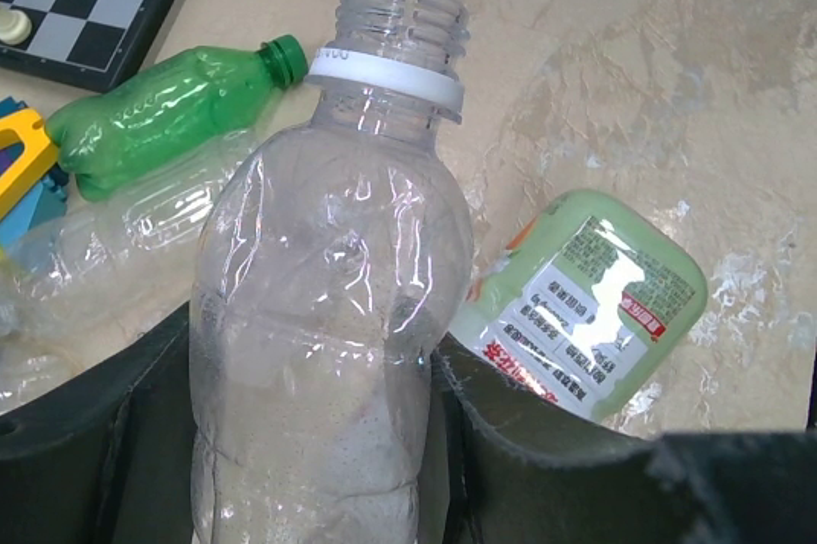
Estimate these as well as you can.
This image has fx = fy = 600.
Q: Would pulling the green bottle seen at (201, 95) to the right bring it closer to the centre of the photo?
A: yes
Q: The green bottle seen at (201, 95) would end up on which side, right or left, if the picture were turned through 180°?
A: right
